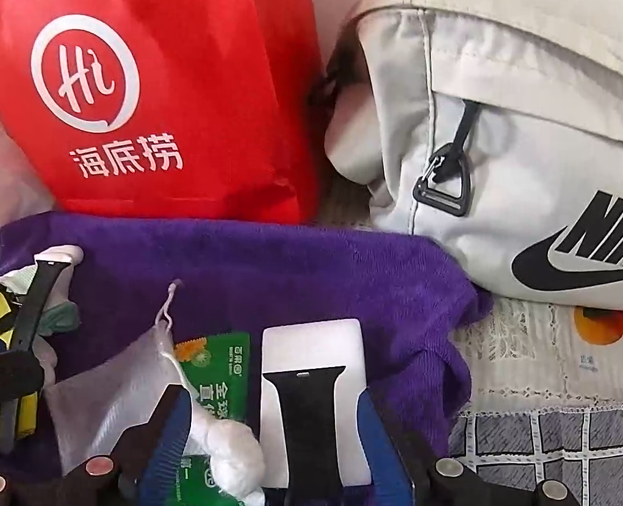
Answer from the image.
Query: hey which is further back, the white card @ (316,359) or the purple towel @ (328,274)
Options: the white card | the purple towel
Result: the purple towel
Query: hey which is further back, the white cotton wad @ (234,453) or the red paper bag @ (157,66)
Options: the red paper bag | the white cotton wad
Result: the red paper bag
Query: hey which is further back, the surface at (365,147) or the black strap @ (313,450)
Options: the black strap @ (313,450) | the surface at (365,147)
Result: the surface at (365,147)
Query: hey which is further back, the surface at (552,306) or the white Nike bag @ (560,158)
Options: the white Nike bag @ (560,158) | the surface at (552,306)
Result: the surface at (552,306)
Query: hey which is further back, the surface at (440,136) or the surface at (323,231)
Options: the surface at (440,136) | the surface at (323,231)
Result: the surface at (323,231)
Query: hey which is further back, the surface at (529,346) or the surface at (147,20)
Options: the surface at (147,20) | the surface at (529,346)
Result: the surface at (529,346)
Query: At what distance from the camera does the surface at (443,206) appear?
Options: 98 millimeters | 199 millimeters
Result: 199 millimeters
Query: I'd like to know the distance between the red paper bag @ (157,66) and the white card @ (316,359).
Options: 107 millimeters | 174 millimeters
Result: 174 millimeters
